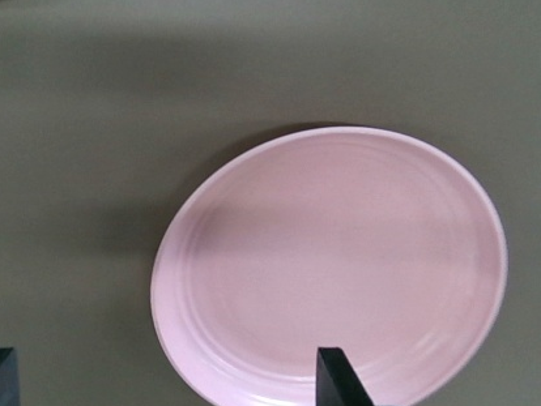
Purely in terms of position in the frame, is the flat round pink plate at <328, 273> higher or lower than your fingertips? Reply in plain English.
In the frame, the flat round pink plate at <328, 273> appears higher than the fingertips.

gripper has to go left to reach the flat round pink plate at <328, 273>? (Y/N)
N

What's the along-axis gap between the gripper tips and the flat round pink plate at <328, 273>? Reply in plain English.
Moving straight along its axis, the tool tip reaches the level of the flat round pink plate at <328, 273> after 14 cm.

